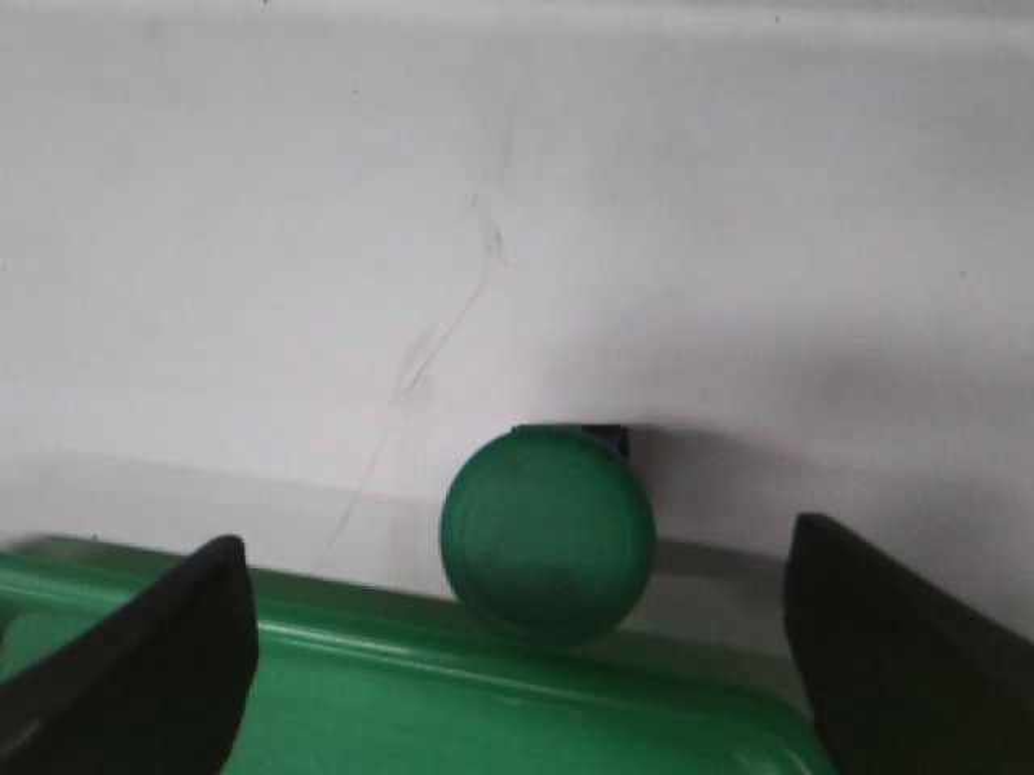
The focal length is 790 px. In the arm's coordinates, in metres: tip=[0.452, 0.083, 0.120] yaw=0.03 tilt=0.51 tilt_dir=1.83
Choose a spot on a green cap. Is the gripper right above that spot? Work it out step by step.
Green cap: pixel (550, 533)
Spot straight below the gripper: (549, 567)
Offset right in the image ≈ 0.000 m
Offset up in the image ≈ 0.006 m
Image right, in the arm's axes = (cos(yaw), sin(yaw)) = (cos(0.03), sin(0.03)) = (1.000, 0.030)
Image up, in the arm's axes = (-sin(yaw), cos(yaw)) = (-0.030, 1.000)
Move = offset right × image right + offset up × image up = 0.000 × (1.000, 0.030) + 0.006 × (-0.030, 1.000) = (0.000, 0.006) m
Goal = tip + move = (0.452, 0.083) + (0.000, 0.006) = (0.452, 0.089) m
Distance to move = √(0.000² + 0.006²) = 0.006 m
Lined up (within 0.02 m)? 0.006 < 0.02, so yes
